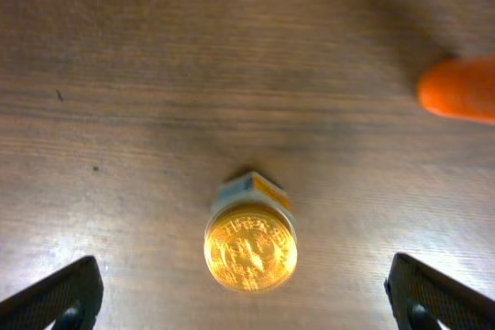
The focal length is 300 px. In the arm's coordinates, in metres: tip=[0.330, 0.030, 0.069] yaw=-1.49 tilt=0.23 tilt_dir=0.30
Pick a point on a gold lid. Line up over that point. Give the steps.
Gold lid: at (251, 247)
Spot straight below the gripper: (248, 233)
Error right in the picture ≈ 0.002 m
Error up in the picture ≈ -0.006 m
Picture right, in the arm's axes = (cos(yaw), sin(yaw)) = (cos(-1.49), sin(-1.49)) = (0.081, -0.997)
Picture up, in the arm's axes = (-sin(yaw), cos(yaw)) = (0.997, 0.081)
Move = error right * picture right + error up * picture up = 0.002 * (0.081, -0.997) + (-0.006) * (0.997, 0.081) = (-0.006, -0.002) m
New position = tip + move = (0.330, 0.030) + (-0.006, -0.002) = (0.324, 0.028) m
Length of the move = sqrt((-0.006)^2 + (-0.002)^2) = 0.006 m
Lined up to begin with (within 0.02 m)? 0.006 < 0.02, so yes
